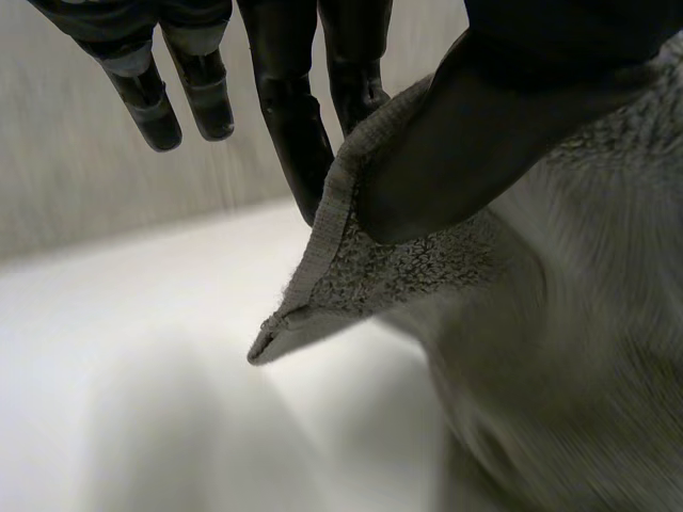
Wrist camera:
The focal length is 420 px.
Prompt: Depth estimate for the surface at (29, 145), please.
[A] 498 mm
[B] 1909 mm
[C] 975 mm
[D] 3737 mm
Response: A

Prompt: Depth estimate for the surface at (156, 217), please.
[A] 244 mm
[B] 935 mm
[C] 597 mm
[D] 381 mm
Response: C

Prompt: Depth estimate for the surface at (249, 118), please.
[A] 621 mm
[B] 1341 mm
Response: A

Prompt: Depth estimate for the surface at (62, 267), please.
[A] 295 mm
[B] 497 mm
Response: B

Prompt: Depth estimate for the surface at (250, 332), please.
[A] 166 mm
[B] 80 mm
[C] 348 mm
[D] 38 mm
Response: C

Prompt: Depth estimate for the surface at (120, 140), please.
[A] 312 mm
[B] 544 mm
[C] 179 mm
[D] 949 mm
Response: B

